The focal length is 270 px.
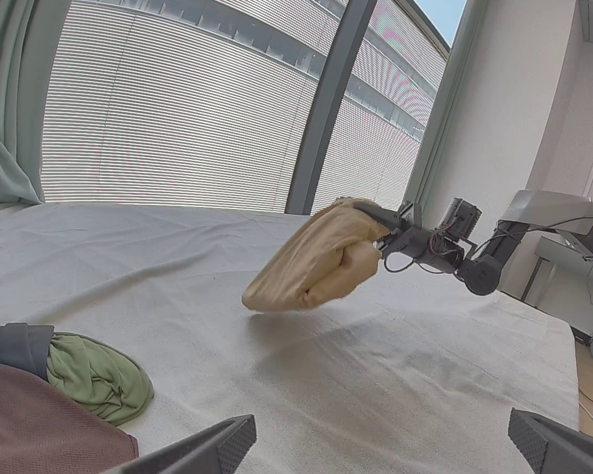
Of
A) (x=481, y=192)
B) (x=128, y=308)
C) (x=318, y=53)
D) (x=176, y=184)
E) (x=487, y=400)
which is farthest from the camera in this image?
(x=481, y=192)

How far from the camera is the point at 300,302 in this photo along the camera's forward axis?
37.5 cm

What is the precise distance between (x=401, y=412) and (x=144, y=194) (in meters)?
1.25

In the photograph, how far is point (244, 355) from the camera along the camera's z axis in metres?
0.38

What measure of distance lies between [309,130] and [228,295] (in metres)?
1.29

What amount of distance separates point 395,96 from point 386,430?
2.04 metres

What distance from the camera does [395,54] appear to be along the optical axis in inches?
65.32

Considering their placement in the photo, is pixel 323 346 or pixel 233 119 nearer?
pixel 323 346

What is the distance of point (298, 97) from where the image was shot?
148.7cm

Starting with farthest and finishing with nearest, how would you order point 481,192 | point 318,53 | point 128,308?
point 481,192 > point 318,53 > point 128,308

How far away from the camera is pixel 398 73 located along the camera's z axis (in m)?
1.72

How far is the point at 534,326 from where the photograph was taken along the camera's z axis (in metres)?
0.65

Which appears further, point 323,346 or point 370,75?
point 370,75

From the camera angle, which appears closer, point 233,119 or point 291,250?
point 291,250

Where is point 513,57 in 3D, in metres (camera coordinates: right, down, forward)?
(1.577, -1.549, 1.539)

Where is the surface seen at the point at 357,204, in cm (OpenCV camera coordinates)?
(8.7, -5.0, 39.4)

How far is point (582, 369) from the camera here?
3.489ft

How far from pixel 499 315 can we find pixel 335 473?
0.78 m

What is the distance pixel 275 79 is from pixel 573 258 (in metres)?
2.47

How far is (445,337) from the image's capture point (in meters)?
0.51

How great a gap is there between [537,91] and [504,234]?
2.12 metres

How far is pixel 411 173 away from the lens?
6.677ft

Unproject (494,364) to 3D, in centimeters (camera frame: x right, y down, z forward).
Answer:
(40.7, 26.5, 42.7)
